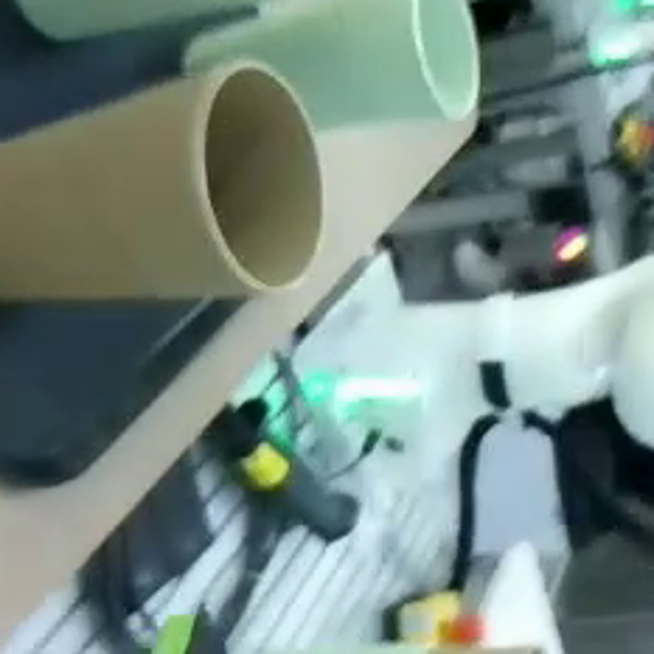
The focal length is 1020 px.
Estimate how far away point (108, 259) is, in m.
0.361
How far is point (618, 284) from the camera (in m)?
0.944
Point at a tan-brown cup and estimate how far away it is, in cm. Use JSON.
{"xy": [178, 189], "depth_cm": 33.3}
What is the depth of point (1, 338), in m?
0.435
